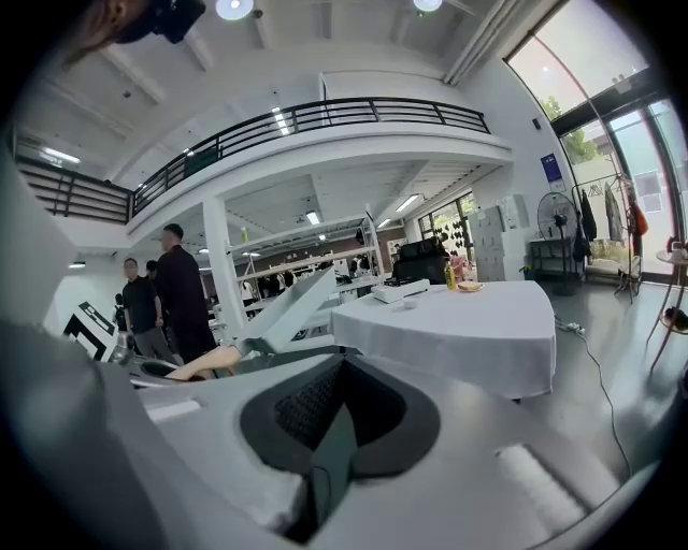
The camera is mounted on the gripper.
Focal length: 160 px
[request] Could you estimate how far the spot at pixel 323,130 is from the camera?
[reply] approximately 5.4ft
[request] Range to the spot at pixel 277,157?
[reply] approximately 5.7ft
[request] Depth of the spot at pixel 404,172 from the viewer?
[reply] approximately 9.5ft
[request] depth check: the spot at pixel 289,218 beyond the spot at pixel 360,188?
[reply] yep
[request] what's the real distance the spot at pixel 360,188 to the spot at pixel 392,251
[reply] approximately 8.2ft
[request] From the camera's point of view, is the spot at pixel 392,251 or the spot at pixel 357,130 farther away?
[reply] the spot at pixel 392,251
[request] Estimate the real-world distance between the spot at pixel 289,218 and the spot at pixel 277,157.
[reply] approximately 7.8ft
